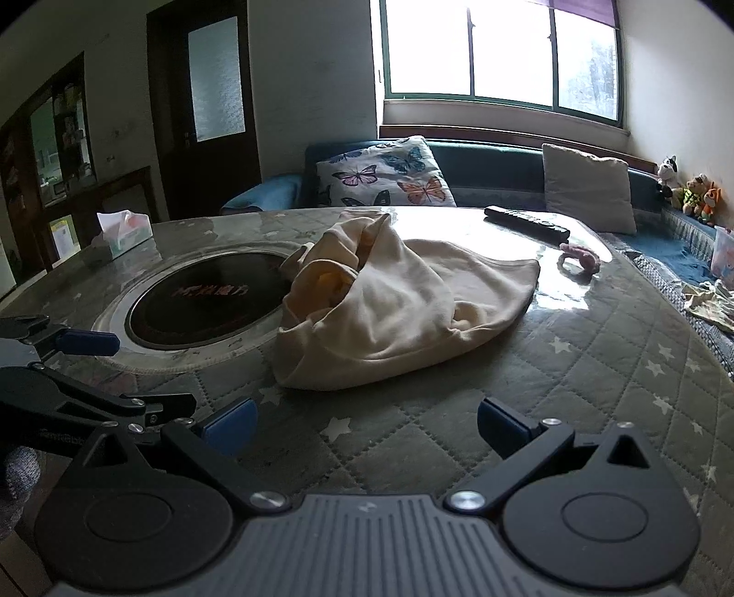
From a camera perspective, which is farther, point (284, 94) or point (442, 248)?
point (284, 94)

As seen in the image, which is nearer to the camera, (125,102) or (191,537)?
(191,537)

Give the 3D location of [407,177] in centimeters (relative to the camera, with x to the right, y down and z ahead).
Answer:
(18.9, -66.8, 152.1)

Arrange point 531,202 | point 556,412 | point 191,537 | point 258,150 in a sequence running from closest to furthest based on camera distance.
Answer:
point 191,537
point 556,412
point 531,202
point 258,150

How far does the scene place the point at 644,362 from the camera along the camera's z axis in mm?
231

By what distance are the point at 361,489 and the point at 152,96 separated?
276.3 cm

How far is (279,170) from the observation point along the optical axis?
1.94 metres

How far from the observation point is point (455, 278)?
36.5cm

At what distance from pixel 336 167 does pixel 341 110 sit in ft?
1.62

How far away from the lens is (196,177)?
2200 millimetres

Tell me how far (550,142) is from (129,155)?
309.2cm

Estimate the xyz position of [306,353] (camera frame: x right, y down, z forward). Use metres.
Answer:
(-0.040, 0.024, 0.224)

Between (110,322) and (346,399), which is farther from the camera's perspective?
(110,322)

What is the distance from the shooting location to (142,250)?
550mm

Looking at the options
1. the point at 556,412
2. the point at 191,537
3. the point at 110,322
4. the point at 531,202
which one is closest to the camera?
the point at 191,537

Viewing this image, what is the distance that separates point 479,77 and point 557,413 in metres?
2.72

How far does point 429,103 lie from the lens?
209.2 cm

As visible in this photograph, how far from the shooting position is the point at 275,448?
0.644 feet

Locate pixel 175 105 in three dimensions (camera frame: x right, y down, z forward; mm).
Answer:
(-1449, -1606, 1902)

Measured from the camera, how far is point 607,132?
1.89 meters

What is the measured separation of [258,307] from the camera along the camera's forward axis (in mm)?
345

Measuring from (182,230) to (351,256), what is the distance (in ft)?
1.59

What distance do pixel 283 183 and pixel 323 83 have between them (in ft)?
2.34
